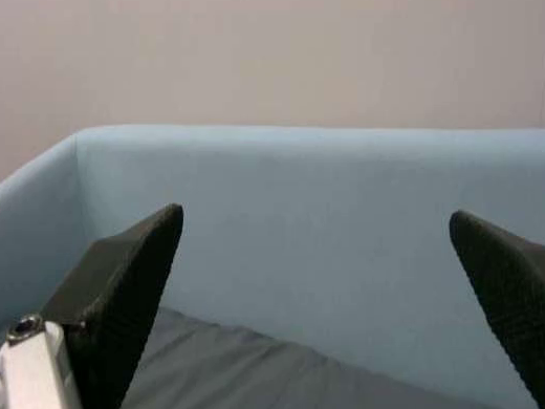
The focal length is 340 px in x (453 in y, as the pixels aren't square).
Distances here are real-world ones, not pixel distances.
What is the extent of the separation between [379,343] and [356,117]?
34.0 cm

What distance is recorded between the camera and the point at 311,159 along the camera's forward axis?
543mm

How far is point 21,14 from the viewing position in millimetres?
1006

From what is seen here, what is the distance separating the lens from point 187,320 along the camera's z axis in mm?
728

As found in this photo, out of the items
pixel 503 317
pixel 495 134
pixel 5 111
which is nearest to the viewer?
pixel 503 317

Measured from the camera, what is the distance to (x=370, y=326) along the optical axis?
0.551m

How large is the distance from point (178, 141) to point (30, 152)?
755mm

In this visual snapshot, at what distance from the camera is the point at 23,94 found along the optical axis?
1077mm

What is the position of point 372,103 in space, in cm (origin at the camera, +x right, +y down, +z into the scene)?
(20.2, -15.3, 68.4)

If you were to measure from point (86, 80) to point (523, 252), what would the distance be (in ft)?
3.525

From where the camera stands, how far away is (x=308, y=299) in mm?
591

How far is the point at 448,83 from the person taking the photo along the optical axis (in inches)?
24.62

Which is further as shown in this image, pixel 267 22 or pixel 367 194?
pixel 267 22

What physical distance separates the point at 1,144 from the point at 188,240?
0.906m

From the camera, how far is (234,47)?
77.7 cm

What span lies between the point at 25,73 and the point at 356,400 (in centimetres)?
114.4

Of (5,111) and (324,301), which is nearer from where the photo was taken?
(324,301)

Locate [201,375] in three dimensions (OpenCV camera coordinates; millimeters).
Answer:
(-127, 232, 610)

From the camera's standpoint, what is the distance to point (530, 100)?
0.579 meters

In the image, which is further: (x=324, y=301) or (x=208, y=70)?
(x=208, y=70)

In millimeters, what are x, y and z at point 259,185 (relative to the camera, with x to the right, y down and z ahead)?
(-22, -24, 588)

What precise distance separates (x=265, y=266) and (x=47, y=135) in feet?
2.793

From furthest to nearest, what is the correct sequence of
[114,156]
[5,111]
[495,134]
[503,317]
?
[5,111], [114,156], [495,134], [503,317]
